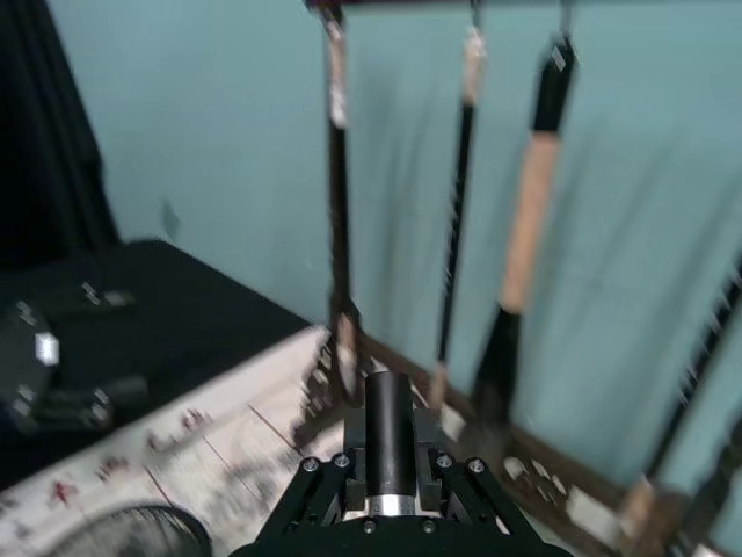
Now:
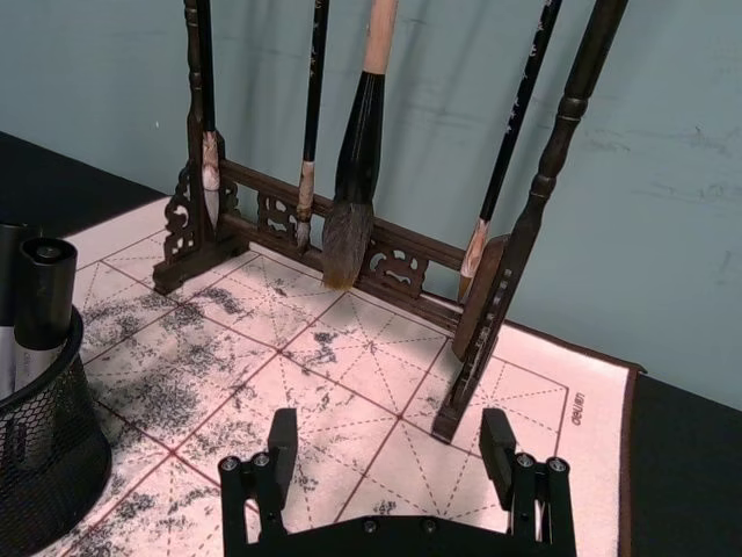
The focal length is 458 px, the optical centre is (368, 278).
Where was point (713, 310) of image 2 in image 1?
out of view
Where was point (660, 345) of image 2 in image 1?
out of view
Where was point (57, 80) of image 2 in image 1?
[230, 219]
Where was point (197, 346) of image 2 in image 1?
hidden
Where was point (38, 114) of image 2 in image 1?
[214, 243]
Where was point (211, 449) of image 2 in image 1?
out of view
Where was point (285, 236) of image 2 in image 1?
hidden
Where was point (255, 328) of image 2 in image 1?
hidden
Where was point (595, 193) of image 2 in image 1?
out of view
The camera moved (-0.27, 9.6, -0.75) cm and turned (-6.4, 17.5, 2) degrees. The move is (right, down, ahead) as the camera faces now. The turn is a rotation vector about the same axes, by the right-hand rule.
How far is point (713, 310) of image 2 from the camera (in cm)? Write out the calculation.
Same point in image 1: out of view, so can't triangulate
Depth ≈ 34.4 cm
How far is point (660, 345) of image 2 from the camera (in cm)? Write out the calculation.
Same point in image 1: out of view, so can't triangulate
Depth ≈ 37.1 cm
